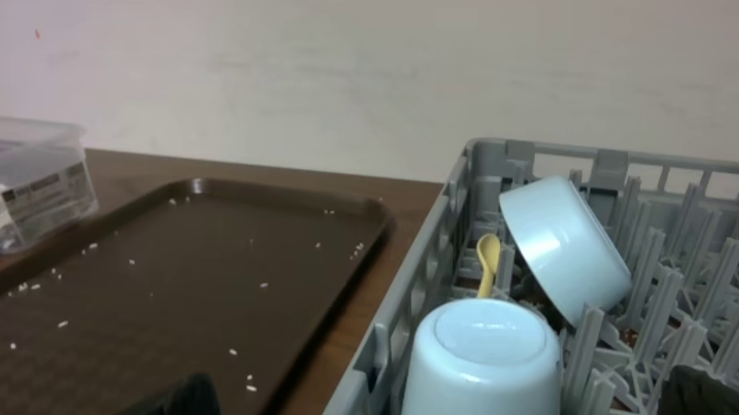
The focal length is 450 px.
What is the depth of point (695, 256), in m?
0.424
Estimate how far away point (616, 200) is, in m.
0.479
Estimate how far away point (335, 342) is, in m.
0.353
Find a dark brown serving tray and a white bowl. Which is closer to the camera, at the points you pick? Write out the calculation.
Dark brown serving tray: pixel (202, 278), depth: about 41.4 cm
White bowl: pixel (566, 246), depth: about 28.5 cm
Compare the depths: 28.5 < 41.4
Closer: white bowl
